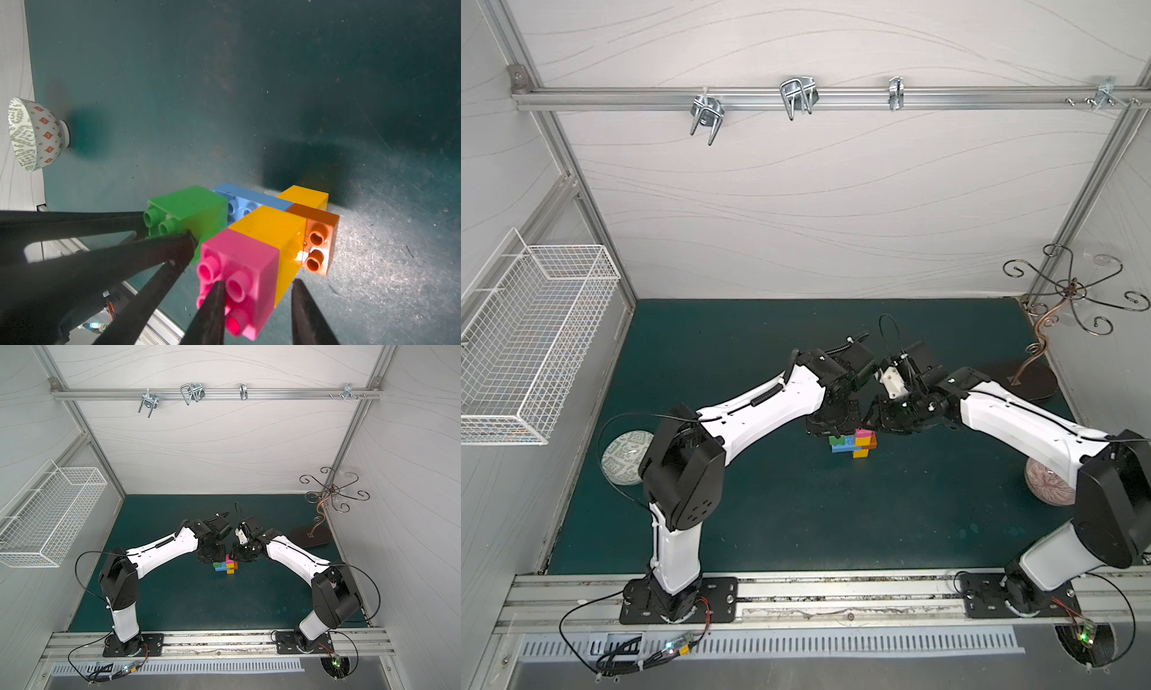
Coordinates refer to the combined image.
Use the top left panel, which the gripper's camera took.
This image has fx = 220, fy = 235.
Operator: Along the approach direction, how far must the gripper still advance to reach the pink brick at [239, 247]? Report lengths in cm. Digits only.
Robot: 1.1
